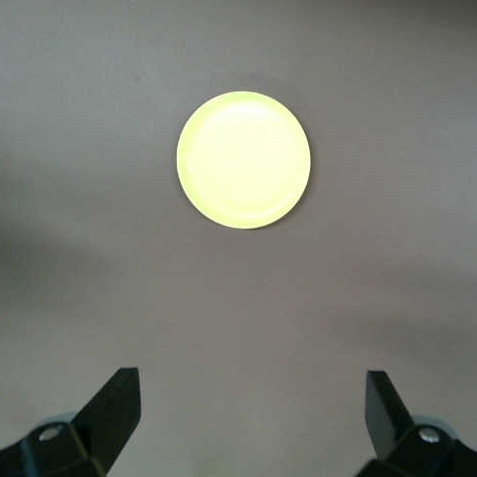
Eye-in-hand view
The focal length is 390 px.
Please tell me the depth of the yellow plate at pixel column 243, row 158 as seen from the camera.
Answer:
~54.0 cm
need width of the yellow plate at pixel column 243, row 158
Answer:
~18.5 cm
